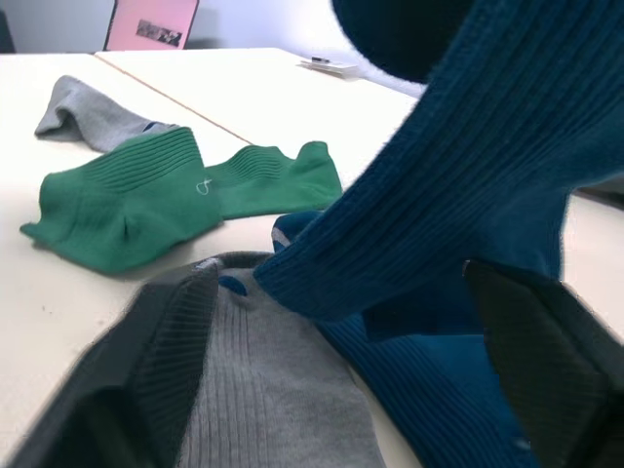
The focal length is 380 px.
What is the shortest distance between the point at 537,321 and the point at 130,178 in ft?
0.797

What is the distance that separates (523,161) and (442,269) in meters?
0.036

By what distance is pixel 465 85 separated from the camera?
0.062 m

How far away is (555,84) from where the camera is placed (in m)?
0.062

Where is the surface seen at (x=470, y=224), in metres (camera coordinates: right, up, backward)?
(0.037, 0.002, -0.088)

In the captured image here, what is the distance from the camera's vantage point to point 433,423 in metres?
0.156

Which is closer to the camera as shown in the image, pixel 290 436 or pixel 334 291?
pixel 334 291

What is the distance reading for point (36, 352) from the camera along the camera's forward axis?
161 mm

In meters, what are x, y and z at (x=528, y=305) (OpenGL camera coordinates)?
(0.041, -0.014, -0.072)

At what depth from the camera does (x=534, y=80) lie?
61 mm

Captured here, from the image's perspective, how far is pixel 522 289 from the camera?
0.075 meters

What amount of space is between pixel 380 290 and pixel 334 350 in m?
0.093

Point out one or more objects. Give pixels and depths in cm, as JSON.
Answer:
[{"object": "grey sock", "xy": [267, 391], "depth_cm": 14.8}]

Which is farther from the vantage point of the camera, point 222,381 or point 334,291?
point 222,381

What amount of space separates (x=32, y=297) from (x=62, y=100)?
20.6 centimetres

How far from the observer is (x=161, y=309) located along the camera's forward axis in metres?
0.067

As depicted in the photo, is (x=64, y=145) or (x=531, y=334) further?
(x=64, y=145)

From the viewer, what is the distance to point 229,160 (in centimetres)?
32.4
